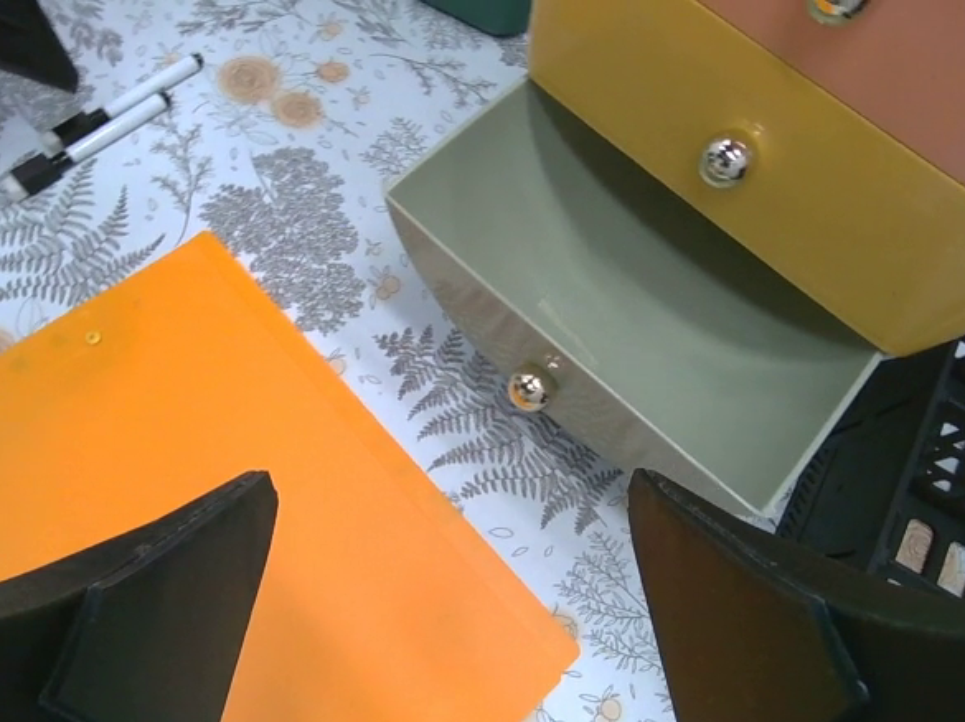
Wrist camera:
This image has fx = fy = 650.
Depth-wise, along the approach, the orange drawer near (901,61) lies in front of the fingers by 13 centimeters.
Looking down the gripper's axis, the fingertips are behind the orange folder near (398,650) by 3 centimeters.
I need to move sideways to line up with the orange folder near (398,650), and the move is 3 centimeters left.
